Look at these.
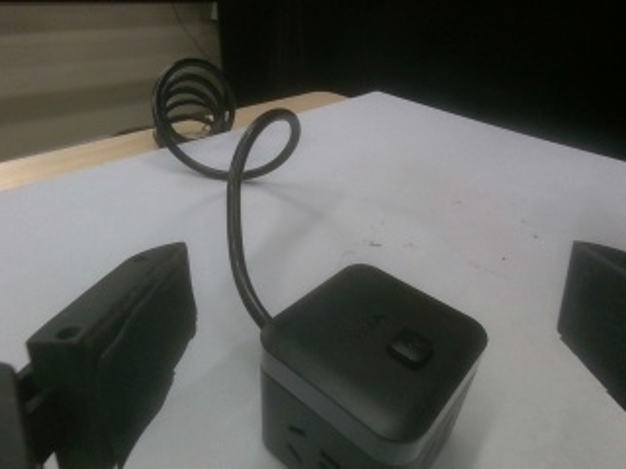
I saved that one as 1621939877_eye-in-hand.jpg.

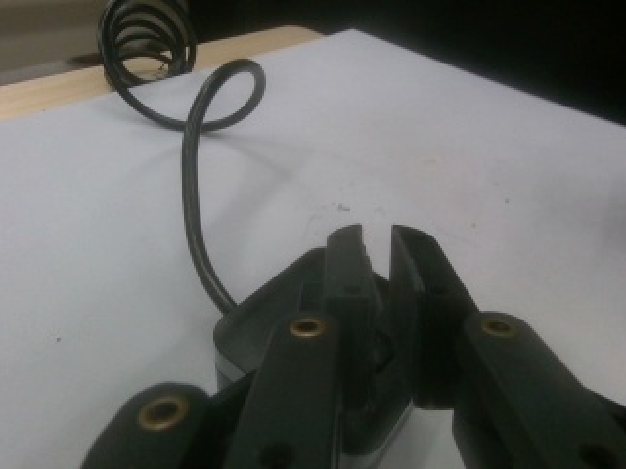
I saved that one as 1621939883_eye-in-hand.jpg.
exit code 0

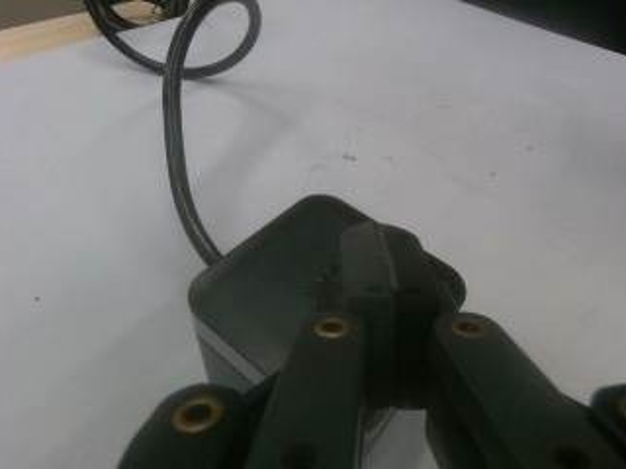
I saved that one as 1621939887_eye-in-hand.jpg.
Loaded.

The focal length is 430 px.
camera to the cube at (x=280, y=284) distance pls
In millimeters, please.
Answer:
113
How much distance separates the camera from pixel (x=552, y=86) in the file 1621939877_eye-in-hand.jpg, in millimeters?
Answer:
570
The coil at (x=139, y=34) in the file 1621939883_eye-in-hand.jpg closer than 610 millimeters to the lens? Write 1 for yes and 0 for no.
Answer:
1
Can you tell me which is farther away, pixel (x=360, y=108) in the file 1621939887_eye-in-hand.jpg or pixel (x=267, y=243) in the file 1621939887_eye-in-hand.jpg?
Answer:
pixel (x=360, y=108) in the file 1621939887_eye-in-hand.jpg
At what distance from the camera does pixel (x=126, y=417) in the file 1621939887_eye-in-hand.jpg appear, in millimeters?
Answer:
144
